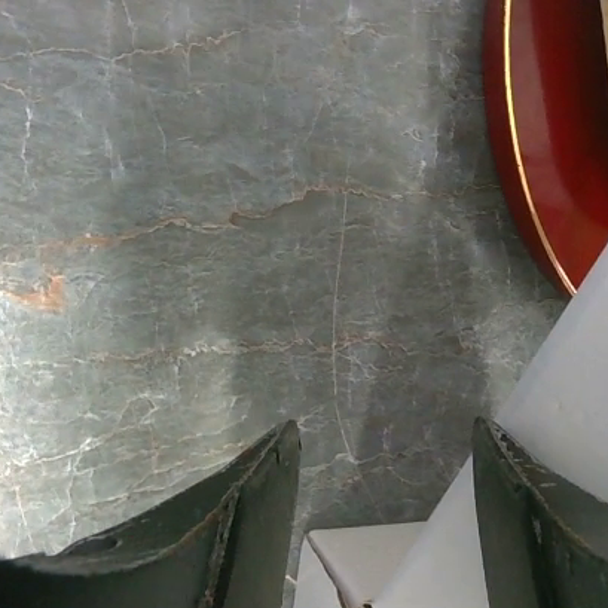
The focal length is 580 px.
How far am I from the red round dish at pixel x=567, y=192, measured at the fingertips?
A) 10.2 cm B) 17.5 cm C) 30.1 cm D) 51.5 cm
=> B
